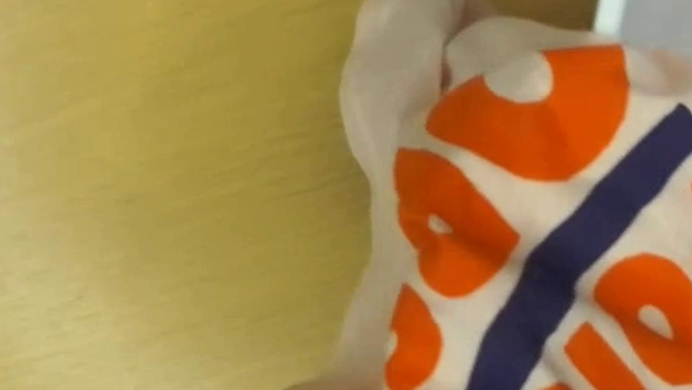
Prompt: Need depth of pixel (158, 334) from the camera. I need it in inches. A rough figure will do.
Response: roughly 17in

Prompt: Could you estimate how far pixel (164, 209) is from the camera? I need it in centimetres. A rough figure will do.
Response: roughly 41cm

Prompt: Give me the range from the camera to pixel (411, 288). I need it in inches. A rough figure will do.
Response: roughly 8in

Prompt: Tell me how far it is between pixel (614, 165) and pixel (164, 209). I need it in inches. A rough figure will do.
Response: roughly 10in

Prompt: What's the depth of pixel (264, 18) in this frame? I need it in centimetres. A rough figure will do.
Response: roughly 38cm

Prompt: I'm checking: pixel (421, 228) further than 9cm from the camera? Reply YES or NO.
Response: YES

